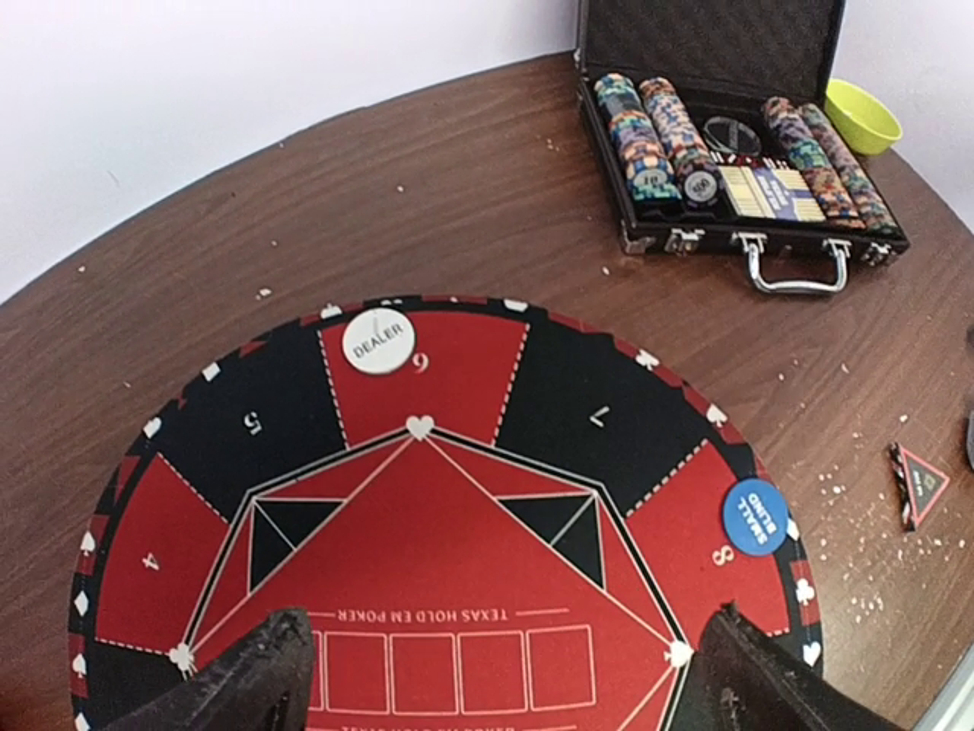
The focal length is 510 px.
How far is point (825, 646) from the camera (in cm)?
25.2
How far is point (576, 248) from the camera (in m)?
0.374
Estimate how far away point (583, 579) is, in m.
0.269
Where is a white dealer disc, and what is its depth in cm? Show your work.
Pixel: (378, 338)
Edge pixels: (343, 341), (414, 341)
Span in the image = 414 - 343 = 71 px
True span: about 4.8 cm
Depth = focal length * true span / span in the image = 510 * 4.8 / 71 = 34.5 cm
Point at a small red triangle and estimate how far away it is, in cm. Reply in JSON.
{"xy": [919, 483], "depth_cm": 29.0}
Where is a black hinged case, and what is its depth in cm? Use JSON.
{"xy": [761, 229], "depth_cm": 35.3}
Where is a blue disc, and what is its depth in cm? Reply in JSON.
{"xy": [752, 517], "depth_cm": 28.3}
